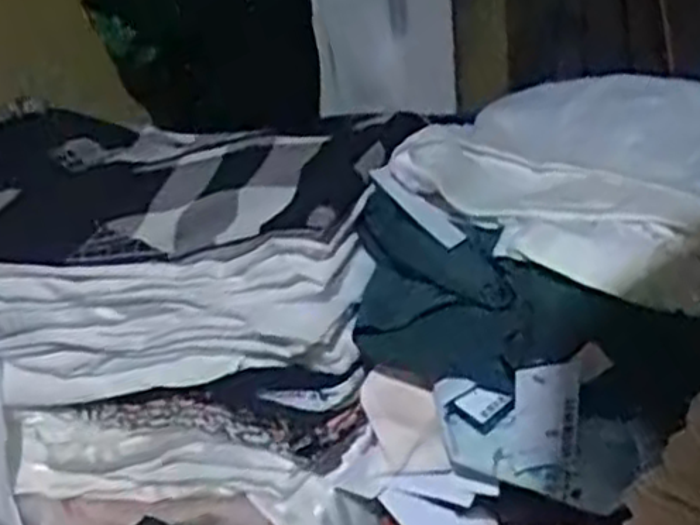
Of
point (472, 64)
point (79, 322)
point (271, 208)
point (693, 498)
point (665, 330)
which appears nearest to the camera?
point (693, 498)

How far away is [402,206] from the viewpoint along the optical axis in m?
0.601

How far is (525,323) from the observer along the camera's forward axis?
1.766ft

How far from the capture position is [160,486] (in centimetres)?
68.2

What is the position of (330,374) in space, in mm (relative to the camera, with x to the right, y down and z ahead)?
(-12, 71, 596)

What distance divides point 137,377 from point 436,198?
0.240 metres

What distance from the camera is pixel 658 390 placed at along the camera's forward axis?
0.522 m

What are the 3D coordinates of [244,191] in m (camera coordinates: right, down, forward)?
(-0.066, -0.045, 0.596)

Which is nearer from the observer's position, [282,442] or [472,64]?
[282,442]

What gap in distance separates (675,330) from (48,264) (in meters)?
0.399

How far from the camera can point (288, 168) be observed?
1.948 feet

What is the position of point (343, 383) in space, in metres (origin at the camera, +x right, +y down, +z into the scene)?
(-0.004, 0.077, 0.600)

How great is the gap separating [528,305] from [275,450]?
0.631 feet

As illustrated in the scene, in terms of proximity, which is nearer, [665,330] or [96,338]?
[665,330]

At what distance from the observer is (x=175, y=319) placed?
62.1cm

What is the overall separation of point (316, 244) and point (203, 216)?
0.285ft

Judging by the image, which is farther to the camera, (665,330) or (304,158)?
(304,158)

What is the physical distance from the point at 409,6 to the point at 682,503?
72.24 inches

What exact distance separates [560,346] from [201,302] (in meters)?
0.229

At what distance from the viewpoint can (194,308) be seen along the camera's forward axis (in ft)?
2.005

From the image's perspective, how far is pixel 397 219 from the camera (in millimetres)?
596

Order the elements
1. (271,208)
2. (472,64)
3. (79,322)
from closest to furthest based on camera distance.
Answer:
(271,208), (79,322), (472,64)

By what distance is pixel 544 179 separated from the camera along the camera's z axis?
63.3cm
